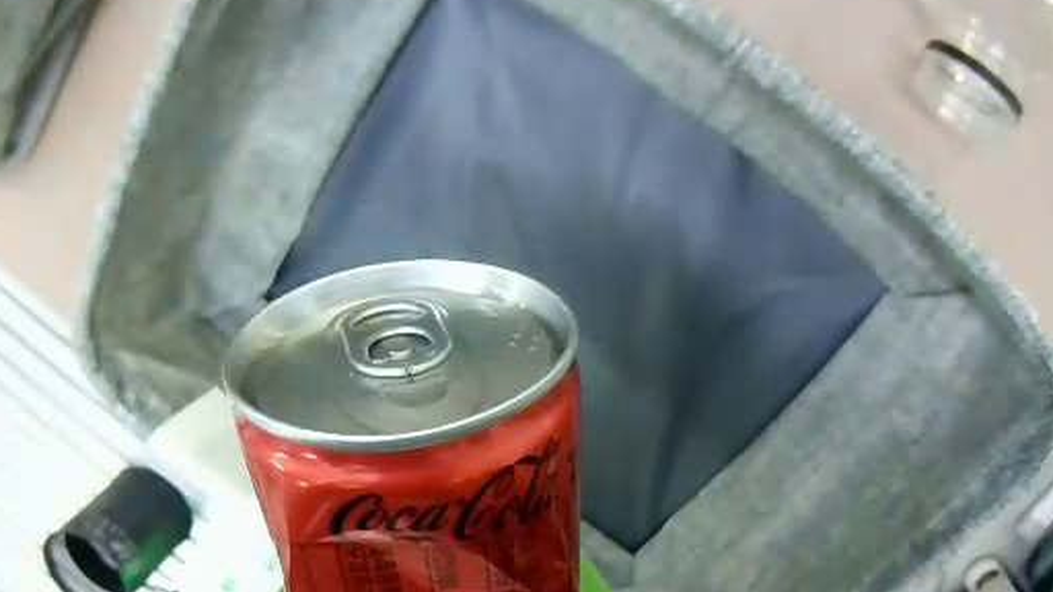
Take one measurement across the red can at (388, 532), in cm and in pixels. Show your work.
Real size ≈ 4.5 cm
Endpoints: (274, 541), (579, 518)
Size in pixels = √((579 − 274)² + (541 − 518)²) = 306 px
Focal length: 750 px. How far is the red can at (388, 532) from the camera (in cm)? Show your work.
Depth = focal length × real size ÷ size in pixels = 750 × 4.5 ÷ 306 = 11.0 cm
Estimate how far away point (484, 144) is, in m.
0.27
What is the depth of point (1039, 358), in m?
0.16
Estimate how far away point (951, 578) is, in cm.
110.6
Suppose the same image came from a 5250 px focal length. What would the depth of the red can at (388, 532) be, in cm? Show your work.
Depth = focal length × real size ÷ size in pixels = 5250 × 4.5 ÷ 306 = 77.2 cm
